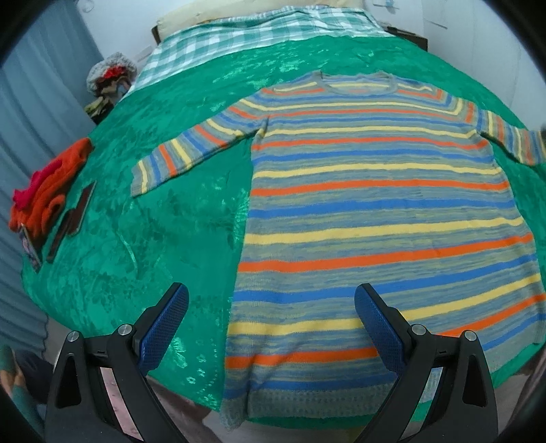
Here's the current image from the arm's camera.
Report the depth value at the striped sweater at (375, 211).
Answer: ~18.4 cm
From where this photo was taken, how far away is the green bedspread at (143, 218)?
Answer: ~25.5 cm
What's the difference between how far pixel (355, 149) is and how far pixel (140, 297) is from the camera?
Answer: ~4.1 cm
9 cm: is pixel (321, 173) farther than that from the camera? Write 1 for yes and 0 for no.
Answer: 1
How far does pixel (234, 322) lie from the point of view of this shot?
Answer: ~15.5 cm
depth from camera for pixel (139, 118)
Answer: ~53.0 cm
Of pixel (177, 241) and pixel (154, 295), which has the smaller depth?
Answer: pixel (154, 295)
